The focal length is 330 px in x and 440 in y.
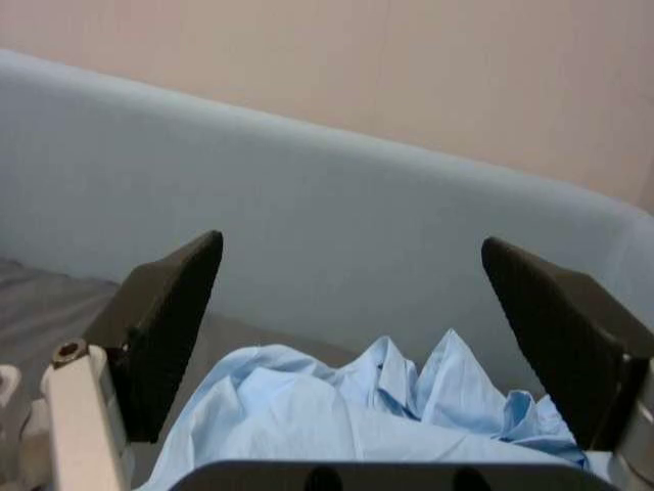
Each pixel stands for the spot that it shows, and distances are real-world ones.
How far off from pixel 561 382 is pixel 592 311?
17mm

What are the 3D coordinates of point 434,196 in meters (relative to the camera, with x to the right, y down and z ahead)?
(0.160, -0.055, 0.471)

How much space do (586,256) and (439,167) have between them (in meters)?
0.23

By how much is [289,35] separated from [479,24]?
0.952ft

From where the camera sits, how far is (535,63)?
0.50 metres

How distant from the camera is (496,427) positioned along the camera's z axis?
464 mm

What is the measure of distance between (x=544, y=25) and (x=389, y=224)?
0.32 m

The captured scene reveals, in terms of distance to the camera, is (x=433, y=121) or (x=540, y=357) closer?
(x=540, y=357)

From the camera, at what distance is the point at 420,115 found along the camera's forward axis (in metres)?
0.52

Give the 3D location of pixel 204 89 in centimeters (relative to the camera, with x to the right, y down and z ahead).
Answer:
(-19.1, -19.3, 53.4)

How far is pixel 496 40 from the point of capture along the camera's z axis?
0.50m

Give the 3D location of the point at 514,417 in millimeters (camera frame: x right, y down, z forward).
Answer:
(273, 180, 464)

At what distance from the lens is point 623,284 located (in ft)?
1.48

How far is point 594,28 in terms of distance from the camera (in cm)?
48.6

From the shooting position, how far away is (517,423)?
45.9 centimetres

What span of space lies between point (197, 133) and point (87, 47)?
242 millimetres

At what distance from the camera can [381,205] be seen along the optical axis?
0.49 m

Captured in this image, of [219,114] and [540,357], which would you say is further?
[219,114]

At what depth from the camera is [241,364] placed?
49.6cm

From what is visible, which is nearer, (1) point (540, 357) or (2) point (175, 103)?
(1) point (540, 357)

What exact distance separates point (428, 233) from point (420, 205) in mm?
40
